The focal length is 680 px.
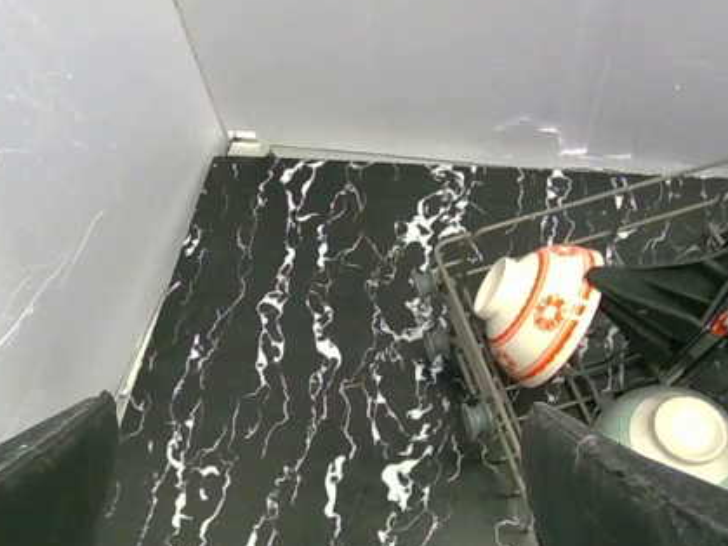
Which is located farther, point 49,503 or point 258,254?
point 258,254

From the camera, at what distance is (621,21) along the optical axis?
1.974 feet

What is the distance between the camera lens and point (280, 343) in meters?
0.634

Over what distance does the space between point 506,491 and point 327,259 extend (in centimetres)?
28.0

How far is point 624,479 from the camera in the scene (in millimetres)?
97

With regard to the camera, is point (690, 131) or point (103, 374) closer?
point (103, 374)

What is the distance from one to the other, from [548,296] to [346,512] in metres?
0.236

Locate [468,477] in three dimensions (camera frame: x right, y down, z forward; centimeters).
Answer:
(8.4, 16.5, 54.5)

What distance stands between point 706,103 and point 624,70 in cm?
8.3

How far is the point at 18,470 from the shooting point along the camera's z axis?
97 mm

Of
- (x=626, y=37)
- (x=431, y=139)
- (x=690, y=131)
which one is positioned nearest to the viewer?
(x=626, y=37)

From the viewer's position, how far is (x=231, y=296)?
0.669m

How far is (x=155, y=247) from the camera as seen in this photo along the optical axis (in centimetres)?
68.8

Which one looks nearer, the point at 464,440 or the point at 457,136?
the point at 464,440

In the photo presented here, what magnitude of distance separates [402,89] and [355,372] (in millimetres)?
290

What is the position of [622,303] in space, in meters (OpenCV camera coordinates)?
(0.174, 0.021, 0.468)

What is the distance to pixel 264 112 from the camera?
75.7cm

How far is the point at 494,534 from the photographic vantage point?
1.698 ft

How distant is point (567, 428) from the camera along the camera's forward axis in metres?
0.123

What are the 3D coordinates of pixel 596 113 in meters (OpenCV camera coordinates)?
(0.223, -0.151, 0.678)

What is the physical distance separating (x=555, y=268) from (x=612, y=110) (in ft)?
0.912

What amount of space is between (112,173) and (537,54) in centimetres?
39.7

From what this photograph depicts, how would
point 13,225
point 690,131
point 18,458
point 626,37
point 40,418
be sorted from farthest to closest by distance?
point 690,131 → point 626,37 → point 40,418 → point 13,225 → point 18,458
